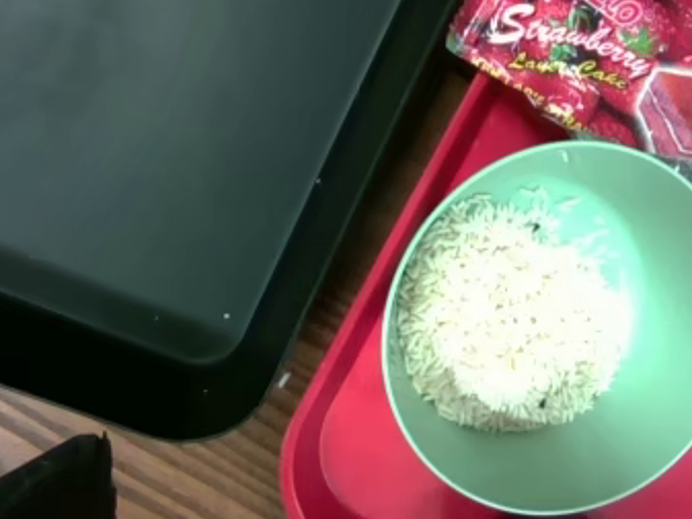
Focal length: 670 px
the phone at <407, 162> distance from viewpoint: no phone in this image
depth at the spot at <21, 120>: 0.22 m
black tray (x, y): <74, 91>
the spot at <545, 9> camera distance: 0.21 m
